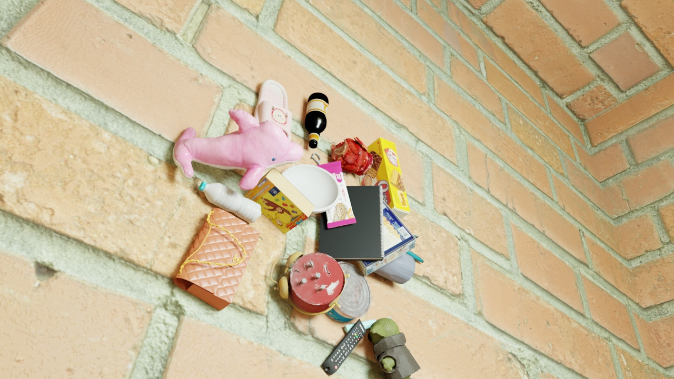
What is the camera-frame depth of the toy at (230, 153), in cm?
98.5
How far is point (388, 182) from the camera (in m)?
1.30
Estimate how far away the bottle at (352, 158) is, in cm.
131.6
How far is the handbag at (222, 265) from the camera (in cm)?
91.7
